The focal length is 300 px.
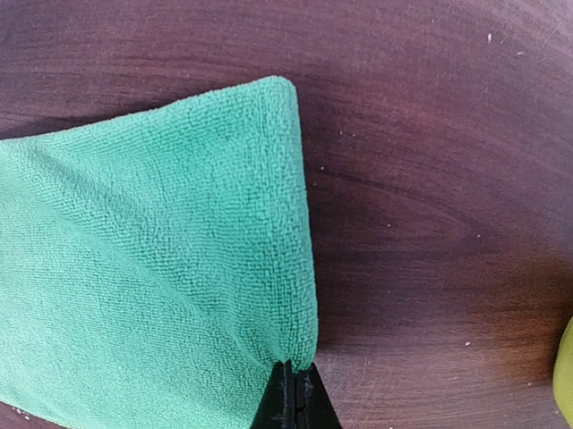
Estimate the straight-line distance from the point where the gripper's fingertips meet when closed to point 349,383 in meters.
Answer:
0.048

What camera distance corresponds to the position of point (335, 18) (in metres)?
0.117

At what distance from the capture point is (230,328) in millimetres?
103

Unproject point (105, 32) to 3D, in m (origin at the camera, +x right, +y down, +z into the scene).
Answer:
(-0.093, -0.090, 0.113)

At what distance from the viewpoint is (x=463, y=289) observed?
124 mm

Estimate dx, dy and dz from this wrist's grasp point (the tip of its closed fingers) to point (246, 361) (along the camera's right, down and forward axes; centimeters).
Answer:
(-1.8, 0.1, 1.2)

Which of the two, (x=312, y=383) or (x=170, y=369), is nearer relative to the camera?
(x=312, y=383)

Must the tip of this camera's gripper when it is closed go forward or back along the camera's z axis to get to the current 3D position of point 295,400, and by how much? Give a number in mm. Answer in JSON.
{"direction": "back", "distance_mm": 20}

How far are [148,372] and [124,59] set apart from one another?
0.140m

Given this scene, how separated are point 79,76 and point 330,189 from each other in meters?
0.133

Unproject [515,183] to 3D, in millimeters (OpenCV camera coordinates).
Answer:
(113, -15, 124)

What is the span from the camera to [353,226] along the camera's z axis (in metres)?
0.121

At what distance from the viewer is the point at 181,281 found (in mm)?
104

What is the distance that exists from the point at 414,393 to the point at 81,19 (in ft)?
0.860

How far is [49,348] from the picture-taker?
0.106 meters

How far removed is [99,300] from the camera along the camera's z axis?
10.6 cm

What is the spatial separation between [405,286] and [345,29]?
0.117 m

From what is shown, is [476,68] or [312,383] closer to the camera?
[312,383]

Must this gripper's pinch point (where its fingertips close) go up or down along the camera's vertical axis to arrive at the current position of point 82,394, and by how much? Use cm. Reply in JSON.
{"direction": "down", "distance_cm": 3.6}

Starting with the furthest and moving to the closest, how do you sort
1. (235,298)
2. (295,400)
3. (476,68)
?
(476,68), (235,298), (295,400)

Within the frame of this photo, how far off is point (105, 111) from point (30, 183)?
4.7cm

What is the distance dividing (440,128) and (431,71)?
2.8 centimetres

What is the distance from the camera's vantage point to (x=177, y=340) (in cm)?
10.6

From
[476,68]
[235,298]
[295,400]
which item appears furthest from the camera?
[476,68]

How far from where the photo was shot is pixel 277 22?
4.59 inches

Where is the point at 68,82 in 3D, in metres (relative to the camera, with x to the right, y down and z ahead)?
(-0.111, -0.065, 0.113)

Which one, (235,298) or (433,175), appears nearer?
(235,298)
